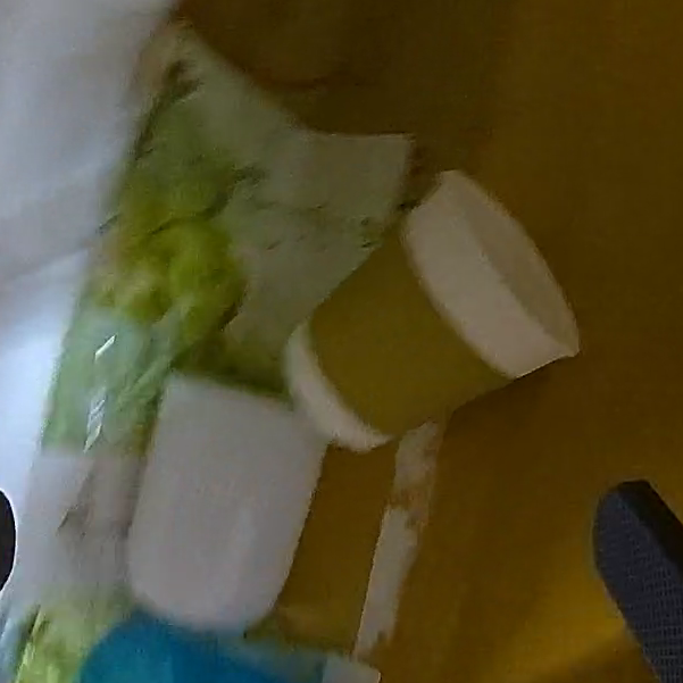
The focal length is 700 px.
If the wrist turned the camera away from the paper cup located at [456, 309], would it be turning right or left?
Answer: Left
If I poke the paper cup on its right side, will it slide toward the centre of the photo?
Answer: Yes
